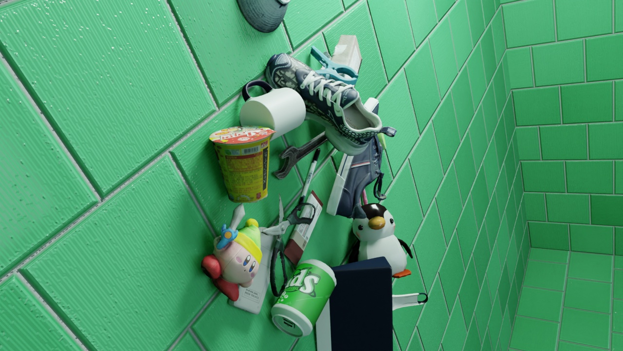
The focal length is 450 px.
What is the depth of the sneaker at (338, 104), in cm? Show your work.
Edges: (271, 56), (371, 139)
Actual size across the line of sight ≈ 24.8 cm
Size in pixels = √((371 - 271)² + (139 - 56)²) = 130 px
Distance from the camera = focal length · actual size / size in pixels = 450 · 24.8 / 130 = 85.8 cm
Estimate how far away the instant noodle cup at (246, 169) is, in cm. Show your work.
Edges: (241, 126), (241, 203)
Actual size across the line of sight ≈ 12.8 cm
Size in pixels = 203 - 126 = 77 px
Distance from the camera = focal length · actual size / size in pixels = 450 · 12.8 / 77 = 74.8 cm
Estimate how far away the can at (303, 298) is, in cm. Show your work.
Edges: (322, 261), (284, 332)
Actual size across the line of sight ≈ 15.9 cm
Size in pixels = √((322 - 284)² + (332 - 261)²) = 81 px
Distance from the camera = focal length · actual size / size in pixels = 450 · 15.9 / 81 = 88.3 cm
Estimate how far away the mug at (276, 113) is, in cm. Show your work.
Edges: (240, 110), (306, 110)
Actual size across the line of sight ≈ 11.9 cm
Size in pixels = 306 - 240 = 66 px
Distance from the camera = focal length · actual size / size in pixels = 450 · 11.9 / 66 = 81.1 cm
